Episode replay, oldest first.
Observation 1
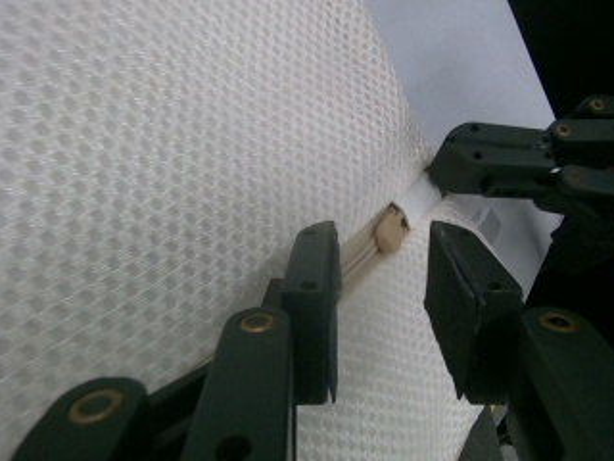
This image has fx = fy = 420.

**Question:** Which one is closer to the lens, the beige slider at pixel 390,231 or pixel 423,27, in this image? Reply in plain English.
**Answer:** the beige slider at pixel 390,231

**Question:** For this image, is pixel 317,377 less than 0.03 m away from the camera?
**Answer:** No.

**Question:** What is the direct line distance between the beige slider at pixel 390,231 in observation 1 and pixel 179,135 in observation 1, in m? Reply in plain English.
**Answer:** Estimated: 0.075 m.

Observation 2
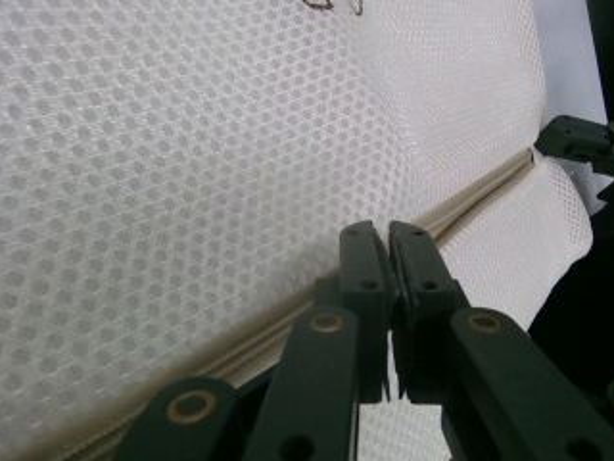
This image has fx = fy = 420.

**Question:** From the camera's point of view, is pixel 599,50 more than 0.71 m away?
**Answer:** No.

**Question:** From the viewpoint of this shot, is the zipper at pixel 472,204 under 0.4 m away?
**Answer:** Yes.

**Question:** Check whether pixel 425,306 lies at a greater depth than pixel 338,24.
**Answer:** No.

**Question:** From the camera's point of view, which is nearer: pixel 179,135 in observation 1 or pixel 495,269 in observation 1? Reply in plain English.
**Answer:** Pixel 495,269 in observation 1 is closer.

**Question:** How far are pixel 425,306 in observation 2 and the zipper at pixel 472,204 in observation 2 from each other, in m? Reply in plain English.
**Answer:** approx 0.139 m

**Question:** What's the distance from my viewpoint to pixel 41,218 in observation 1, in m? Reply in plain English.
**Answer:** The depth is 0.084 m.

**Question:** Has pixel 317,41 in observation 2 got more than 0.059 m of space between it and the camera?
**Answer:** Yes.

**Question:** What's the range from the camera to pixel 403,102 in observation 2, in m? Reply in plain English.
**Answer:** 0.166 m from the camera.

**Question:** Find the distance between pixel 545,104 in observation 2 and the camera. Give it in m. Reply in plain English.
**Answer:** Pixel 545,104 in observation 2 sits about 0.266 m away.

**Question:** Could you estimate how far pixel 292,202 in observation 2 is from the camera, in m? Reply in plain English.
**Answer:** Maybe 0.127 m.

